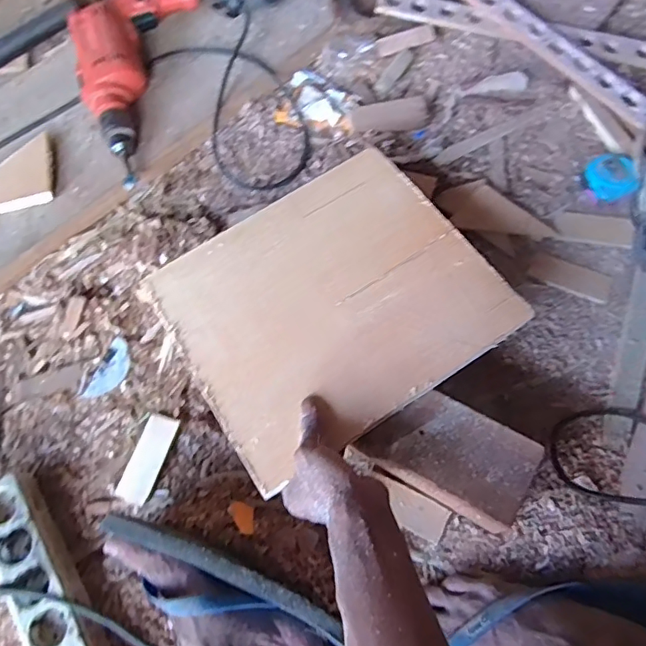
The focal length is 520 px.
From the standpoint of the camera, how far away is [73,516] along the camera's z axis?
568mm

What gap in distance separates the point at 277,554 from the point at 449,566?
0.173 m

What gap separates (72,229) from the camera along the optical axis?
0.675 metres

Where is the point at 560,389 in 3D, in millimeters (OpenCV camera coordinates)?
(270, 76, 589)

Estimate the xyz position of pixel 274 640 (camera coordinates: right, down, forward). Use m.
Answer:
(-0.044, 0.287, 0.466)

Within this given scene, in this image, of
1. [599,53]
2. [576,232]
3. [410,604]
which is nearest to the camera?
[410,604]

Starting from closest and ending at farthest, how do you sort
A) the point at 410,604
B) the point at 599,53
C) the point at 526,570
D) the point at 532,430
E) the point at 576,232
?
the point at 410,604, the point at 526,570, the point at 532,430, the point at 576,232, the point at 599,53

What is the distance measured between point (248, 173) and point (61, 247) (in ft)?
0.875

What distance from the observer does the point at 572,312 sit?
0.619 m

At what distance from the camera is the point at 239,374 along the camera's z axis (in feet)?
1.722

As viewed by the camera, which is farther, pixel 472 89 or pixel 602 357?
pixel 472 89

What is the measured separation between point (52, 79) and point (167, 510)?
65.0 cm

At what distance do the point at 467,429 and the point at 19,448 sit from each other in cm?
50.8

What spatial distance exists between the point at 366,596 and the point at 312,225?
386 millimetres

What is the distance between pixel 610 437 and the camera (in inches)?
21.42

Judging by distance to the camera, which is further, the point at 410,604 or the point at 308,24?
the point at 308,24

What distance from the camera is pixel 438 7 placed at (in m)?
0.753

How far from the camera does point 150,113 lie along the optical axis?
0.734 m

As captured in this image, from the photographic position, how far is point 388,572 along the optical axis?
0.360 m

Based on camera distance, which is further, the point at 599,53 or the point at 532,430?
the point at 599,53

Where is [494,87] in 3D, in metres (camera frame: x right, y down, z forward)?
(0.252, -0.345, 0.758)

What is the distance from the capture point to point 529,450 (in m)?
0.478

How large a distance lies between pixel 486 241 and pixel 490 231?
0.014m
